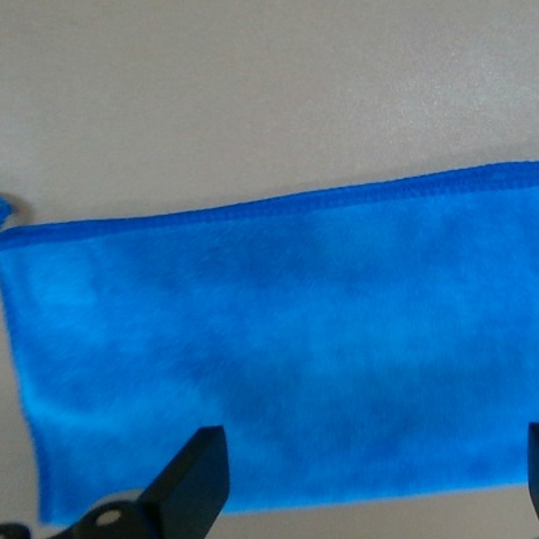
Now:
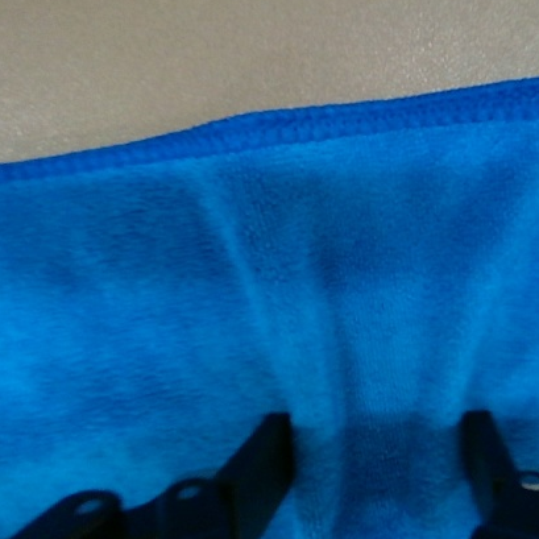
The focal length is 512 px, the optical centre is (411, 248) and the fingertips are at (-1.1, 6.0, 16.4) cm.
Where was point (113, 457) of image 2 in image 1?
[191, 397]
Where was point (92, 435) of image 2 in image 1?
[180, 383]
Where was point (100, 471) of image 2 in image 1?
[182, 404]
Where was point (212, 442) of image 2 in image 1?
[250, 390]
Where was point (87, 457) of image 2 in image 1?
[176, 396]
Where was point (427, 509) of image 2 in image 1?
[415, 426]
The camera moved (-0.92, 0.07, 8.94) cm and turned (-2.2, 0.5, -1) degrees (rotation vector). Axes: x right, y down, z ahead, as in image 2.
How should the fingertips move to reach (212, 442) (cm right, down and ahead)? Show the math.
In image 1: (250, 390)
Lens distortion: small
With the camera's turn undone = (250, 390) rotated by (2.2, -0.5, 1) degrees = (244, 367)
Disparity in y = 367 - 442 = -75 px
Pixels from centre = 367 - 248 = 119 px
Depth = (focal length × move down - pixels from centre × move ahead) / disparity = (512 × 0.07 - 119 × 8.94) / (-75) = (35.84 - 1063.86) / (-75) = -1028.02 / (-75) = 13.7 cm
Right of the camera = (x - centre x) × depth / focal length = (212 - 411) × 13.7 / 512 = -5.3 cm
Down from the camera = (y - centre y) × depth / focal length = (442 - 248) × 13.7 / 512 = 5.2 cm
From the fingertips = (right, down, depth) - fingertips = (-5.3, 5.2, 13.7) - (-1.1, 6.0, 16.4) = (-4.2, -0.8, -2.7) cm
Between the fingers? maybe
